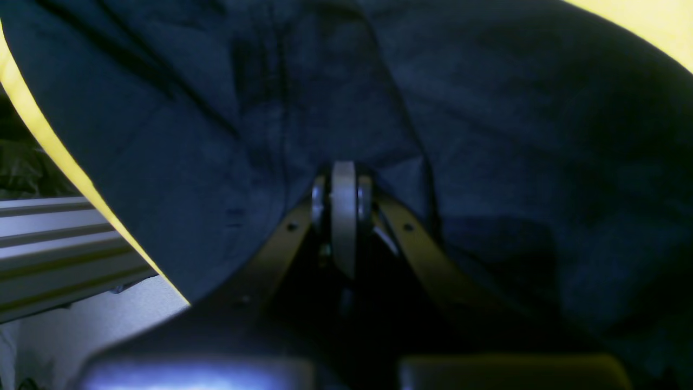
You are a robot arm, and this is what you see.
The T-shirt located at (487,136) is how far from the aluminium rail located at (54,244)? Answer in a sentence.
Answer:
Between the aluminium rail located at (54,244) and the T-shirt located at (487,136), the distance is 26.4 cm.
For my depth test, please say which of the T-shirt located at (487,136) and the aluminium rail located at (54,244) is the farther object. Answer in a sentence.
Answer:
Given the T-shirt located at (487,136) and the aluminium rail located at (54,244), the farther one from the lens is the aluminium rail.
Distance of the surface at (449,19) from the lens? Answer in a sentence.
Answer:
Looking through the camera, the surface at (449,19) is about 12.1 cm away.
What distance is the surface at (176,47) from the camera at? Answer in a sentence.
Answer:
The z-distance from the camera to the surface at (176,47) is 16.0 cm.
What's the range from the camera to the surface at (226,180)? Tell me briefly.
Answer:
The camera depth at the surface at (226,180) is 16.3 cm.
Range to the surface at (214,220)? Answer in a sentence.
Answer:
Looking through the camera, the surface at (214,220) is about 16.8 cm away.
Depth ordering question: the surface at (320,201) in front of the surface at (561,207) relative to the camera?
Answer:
yes
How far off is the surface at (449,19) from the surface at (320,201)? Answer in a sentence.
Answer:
From the surface at (320,201) to the surface at (449,19) it is 9.4 cm.
